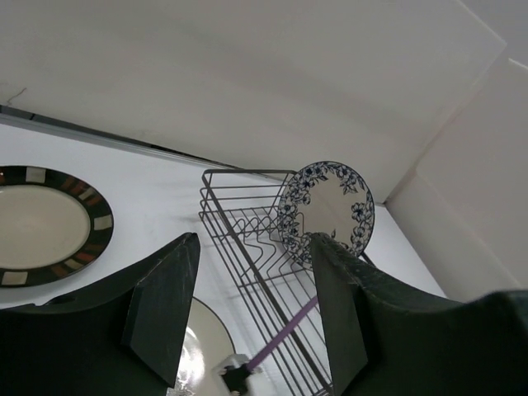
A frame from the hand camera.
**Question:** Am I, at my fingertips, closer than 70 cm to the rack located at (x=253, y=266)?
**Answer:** Yes.

